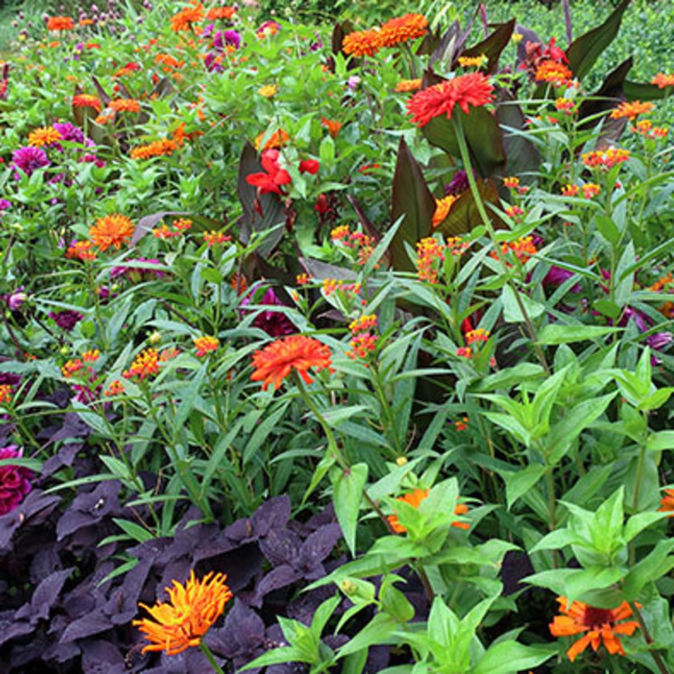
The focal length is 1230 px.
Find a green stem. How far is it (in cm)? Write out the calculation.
Location: (492, 236)
Edge pixels: (451, 118), (546, 373)
Size in pixels = √((546 − 451)² + (373 − 118)²) = 272 px
True size ≈ 30.1 cm
Depth = focal length × true size ÷ size in pixels = 1230 × 30.1 ÷ 272 = 136.1 cm
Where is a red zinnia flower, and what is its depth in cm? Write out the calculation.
Location: (450, 98)
Edge pixels: (408, 112), (491, 83)
Size in pixels = √((491 − 408)² + (112 − 83)²) = 88 px
True size ≈ 9.7 cm
Depth = focal length × true size ÷ size in pixels = 1230 × 9.7 ÷ 88 = 135.6 cm
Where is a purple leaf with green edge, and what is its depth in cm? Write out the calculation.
Location: (408, 208)
Edge pixels: (404, 140), (408, 271)
Size in pixels = √((408 − 404)² + (271 − 140)²) = 131 px
True size ≈ 18.9 cm
Depth = focal length × true size ÷ size in pixels = 1230 × 18.9 ÷ 131 = 177.5 cm
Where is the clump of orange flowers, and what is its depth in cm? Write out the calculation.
Location: (185, 614)
Edge pixels: (142, 648), (226, 579)
Size in pixels = √((226 − 142)² + (648 − 579)²) = 109 px
True size ≈ 10.6 cm
Depth = focal length × true size ÷ size in pixels = 1230 × 10.6 ÷ 109 = 119.6 cm
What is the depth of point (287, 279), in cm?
200.9
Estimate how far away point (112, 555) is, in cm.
166.9
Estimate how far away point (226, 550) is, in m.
1.515
